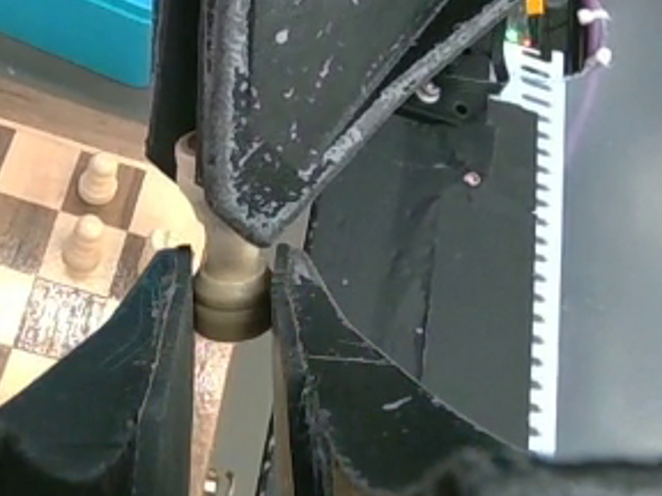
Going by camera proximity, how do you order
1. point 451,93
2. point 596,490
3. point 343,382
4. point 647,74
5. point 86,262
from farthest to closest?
point 647,74 → point 451,93 → point 86,262 → point 343,382 → point 596,490

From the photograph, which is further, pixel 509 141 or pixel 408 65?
pixel 509 141

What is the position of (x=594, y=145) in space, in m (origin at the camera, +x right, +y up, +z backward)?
(0.144, 0.057, -0.510)

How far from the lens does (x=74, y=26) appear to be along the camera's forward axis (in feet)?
1.311

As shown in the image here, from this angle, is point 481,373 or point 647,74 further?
point 647,74

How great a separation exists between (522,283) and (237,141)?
0.355 metres

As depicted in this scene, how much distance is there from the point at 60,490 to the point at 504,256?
42.6cm

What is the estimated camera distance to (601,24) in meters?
0.544

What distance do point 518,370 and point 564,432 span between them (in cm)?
3.3

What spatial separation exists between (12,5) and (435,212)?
228 millimetres

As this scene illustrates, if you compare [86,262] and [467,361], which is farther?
[467,361]

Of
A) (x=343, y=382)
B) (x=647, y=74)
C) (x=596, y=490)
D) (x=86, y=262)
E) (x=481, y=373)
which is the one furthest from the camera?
(x=647, y=74)

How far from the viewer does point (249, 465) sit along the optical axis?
1.237ft

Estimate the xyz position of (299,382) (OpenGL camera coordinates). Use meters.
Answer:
(-0.003, -0.013, -0.093)

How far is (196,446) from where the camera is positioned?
0.352m

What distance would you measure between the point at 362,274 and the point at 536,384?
9.4 cm

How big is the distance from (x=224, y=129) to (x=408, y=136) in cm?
36.1

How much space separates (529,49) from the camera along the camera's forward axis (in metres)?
0.526

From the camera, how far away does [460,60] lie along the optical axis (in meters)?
0.487

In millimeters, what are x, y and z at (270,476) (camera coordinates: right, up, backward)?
(-26, -93, -379)

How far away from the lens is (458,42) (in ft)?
0.409

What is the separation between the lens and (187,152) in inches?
4.94

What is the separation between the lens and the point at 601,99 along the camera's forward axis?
0.526 meters
